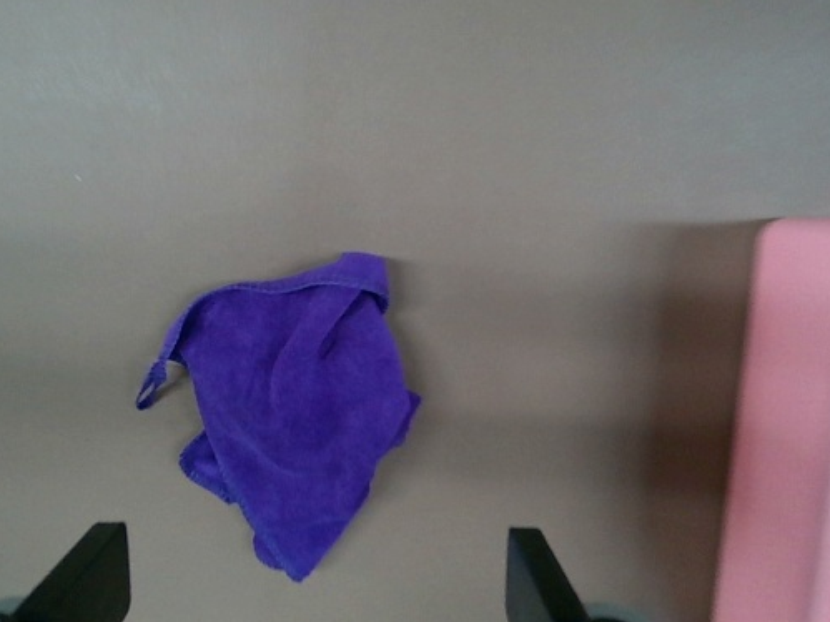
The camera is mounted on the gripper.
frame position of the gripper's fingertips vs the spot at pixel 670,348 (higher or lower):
lower
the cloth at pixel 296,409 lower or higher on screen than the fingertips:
higher
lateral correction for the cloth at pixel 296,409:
left
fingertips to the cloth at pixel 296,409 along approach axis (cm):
18.6
